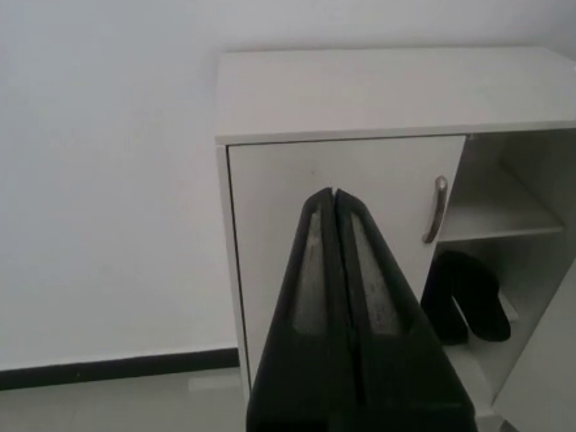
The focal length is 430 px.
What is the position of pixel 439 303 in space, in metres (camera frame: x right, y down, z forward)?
(0.259, 0.150, 0.718)

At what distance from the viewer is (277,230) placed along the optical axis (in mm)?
455

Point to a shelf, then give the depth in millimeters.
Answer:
[510, 223], 596 millimeters

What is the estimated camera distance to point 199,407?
0.911m

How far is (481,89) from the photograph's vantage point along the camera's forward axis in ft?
1.595

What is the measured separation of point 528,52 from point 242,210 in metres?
0.490

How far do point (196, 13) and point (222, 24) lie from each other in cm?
3.5

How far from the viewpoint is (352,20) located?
58.0cm

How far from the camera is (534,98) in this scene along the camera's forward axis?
468 mm

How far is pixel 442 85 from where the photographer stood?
1.614 feet

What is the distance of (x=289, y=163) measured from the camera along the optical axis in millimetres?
410

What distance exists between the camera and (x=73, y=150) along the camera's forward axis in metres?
0.636

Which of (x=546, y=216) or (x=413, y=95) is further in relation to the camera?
(x=546, y=216)

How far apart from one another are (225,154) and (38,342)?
0.731m

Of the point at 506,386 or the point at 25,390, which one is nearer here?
the point at 506,386

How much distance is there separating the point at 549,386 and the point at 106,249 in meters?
0.774

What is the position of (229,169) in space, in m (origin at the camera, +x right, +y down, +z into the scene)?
(-0.056, -0.044, 0.403)

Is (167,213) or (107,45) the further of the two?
(167,213)
